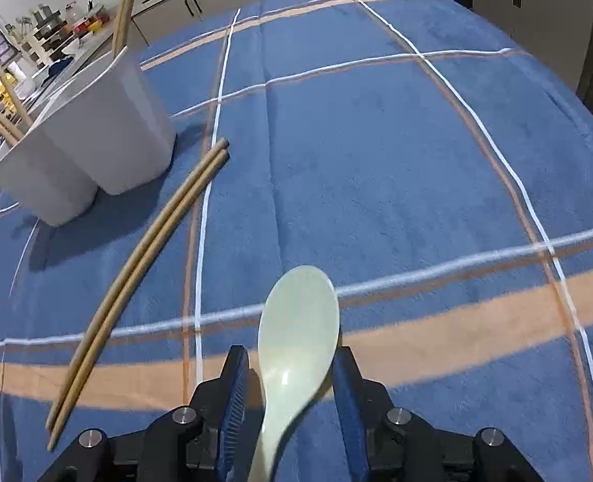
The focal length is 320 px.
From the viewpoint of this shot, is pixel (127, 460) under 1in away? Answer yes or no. No
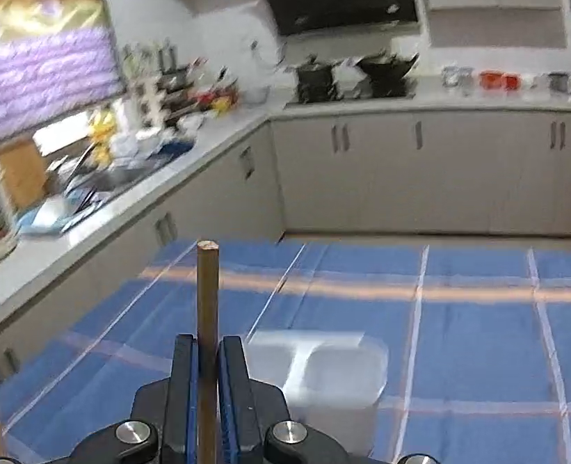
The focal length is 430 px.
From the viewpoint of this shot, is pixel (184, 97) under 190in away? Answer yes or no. Yes
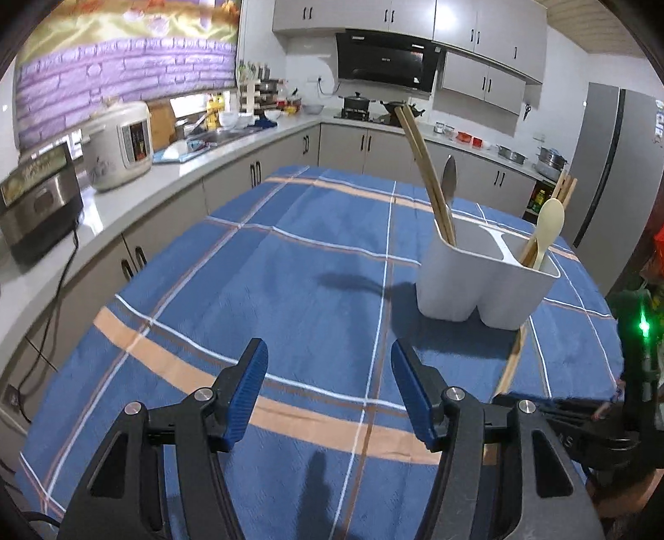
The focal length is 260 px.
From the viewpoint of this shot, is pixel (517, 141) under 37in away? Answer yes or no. No
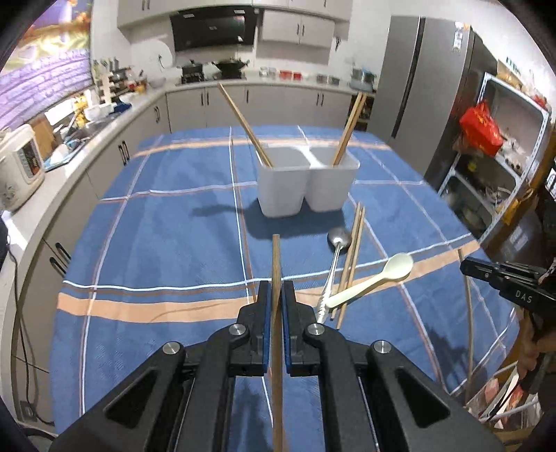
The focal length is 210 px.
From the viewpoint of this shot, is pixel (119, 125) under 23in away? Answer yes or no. No
